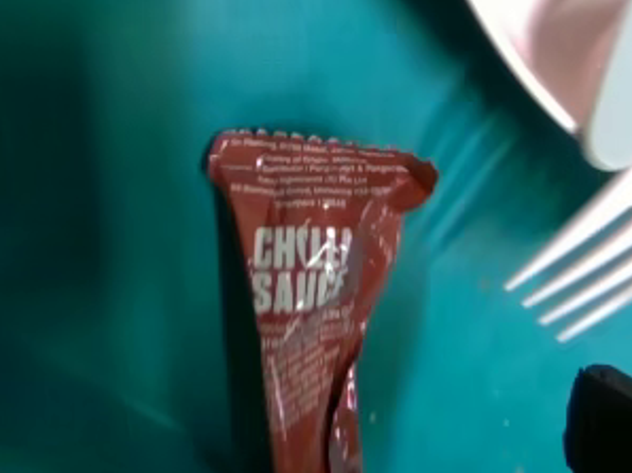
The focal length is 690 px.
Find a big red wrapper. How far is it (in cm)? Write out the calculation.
Location: (325, 194)
Opposite edges: (274, 467), (327, 140)
Span in pixels = sqrt((327 - 274)^2 + (467 - 140)^2) = 331 px
Real span: about 5.5 cm
Depth = focal length * real span / span in pixels = 690 * 5.5 / 331 = 11.5 cm
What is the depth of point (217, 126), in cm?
11.3
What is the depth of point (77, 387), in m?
0.121
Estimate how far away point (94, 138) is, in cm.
10.9
